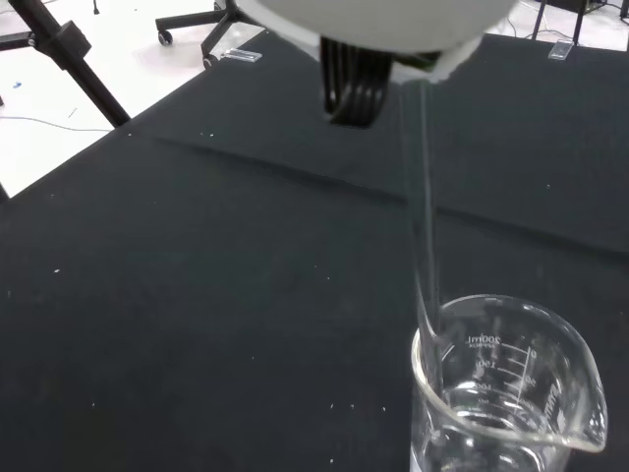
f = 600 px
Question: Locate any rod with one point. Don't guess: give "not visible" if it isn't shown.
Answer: x=423, y=216

